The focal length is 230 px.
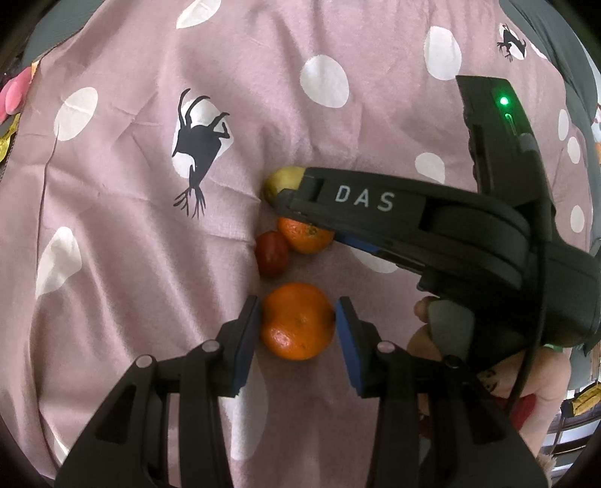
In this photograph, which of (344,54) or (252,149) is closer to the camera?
(252,149)

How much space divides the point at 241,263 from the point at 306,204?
0.059 meters

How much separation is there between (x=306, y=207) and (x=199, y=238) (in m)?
0.099

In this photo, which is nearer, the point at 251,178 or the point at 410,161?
the point at 251,178

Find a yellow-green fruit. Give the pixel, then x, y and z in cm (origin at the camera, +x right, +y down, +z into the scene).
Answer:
[284, 180], at (-1.3, -4.9, 17.0)

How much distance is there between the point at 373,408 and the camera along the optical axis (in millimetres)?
132

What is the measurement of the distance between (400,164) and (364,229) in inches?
8.84

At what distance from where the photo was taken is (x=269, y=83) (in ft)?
0.588

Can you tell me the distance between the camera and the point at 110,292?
11.0 cm

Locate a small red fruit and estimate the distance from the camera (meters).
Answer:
(272, 253), 0.152 meters

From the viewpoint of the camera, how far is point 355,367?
78 mm

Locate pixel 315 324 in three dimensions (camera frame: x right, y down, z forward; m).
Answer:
(0.007, 0.042, 0.117)

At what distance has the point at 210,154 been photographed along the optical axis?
147 millimetres

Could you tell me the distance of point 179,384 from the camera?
0.211 ft

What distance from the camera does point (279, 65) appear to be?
175 millimetres

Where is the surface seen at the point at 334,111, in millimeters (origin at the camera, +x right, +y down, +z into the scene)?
(36, -148, 222)

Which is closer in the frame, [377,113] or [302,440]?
[302,440]

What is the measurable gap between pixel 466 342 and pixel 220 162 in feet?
0.572

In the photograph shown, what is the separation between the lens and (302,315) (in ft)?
0.384

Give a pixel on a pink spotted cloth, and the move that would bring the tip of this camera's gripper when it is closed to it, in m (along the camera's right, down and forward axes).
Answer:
(132,263), offset (-0.115, -0.023, -0.004)
